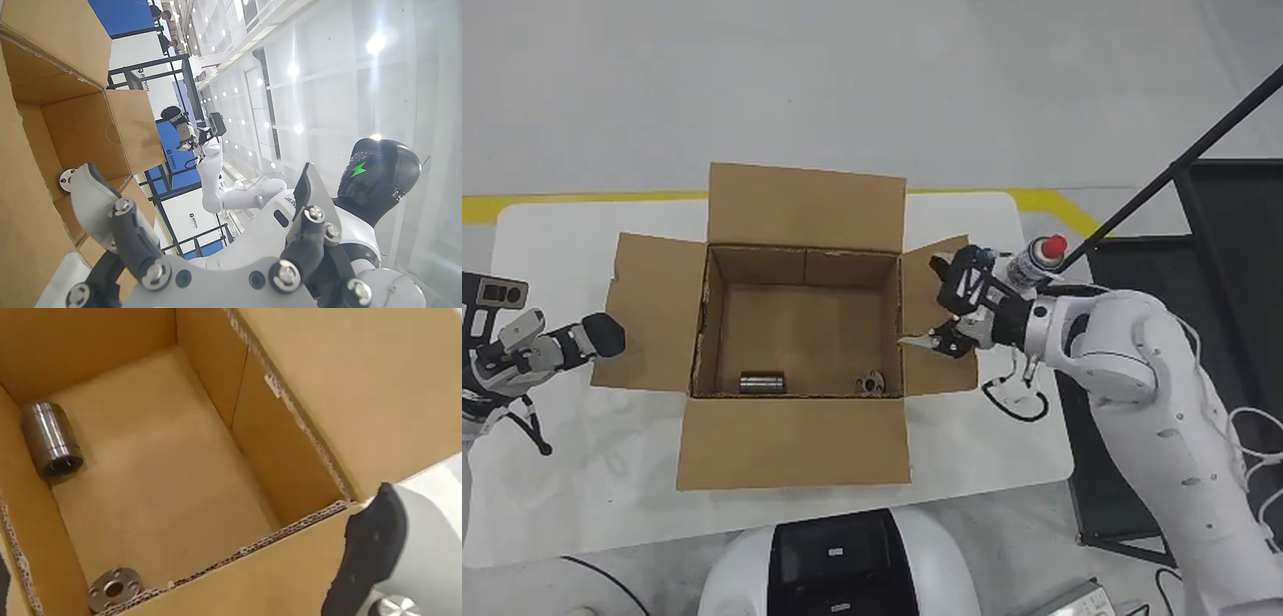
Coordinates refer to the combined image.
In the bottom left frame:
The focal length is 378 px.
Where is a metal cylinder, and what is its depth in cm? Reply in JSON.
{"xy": [53, 440], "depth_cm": 40.0}
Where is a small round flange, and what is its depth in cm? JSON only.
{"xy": [115, 586], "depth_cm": 38.5}
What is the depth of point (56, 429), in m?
0.408
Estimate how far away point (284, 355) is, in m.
0.287
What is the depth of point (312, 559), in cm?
22.9
